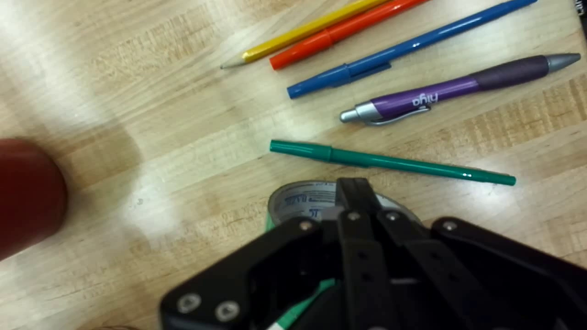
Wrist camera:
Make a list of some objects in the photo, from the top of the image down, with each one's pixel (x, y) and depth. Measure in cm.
orange marker: [323, 40], 20.4 cm
blue marker: [345, 74], 20.5 cm
purple pen: [389, 108], 20.3 cm
green marker: [325, 153], 21.6 cm
red cup: [33, 191], 21.3 cm

